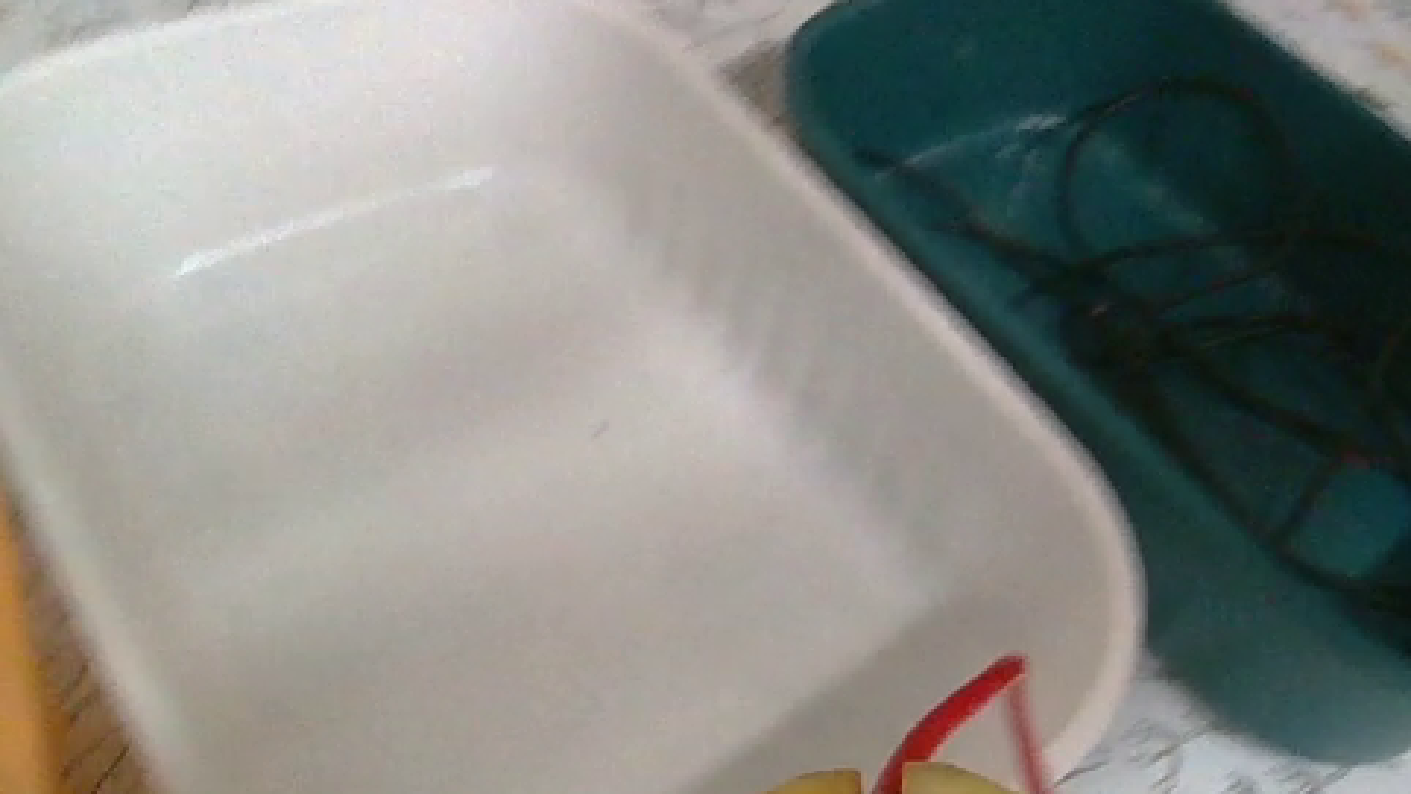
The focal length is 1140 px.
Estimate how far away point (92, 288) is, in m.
0.26
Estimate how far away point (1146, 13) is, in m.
0.36
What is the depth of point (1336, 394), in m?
0.35
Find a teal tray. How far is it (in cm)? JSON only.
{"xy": [955, 71], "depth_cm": 35.7}
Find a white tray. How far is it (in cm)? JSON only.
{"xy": [519, 487], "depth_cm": 27.1}
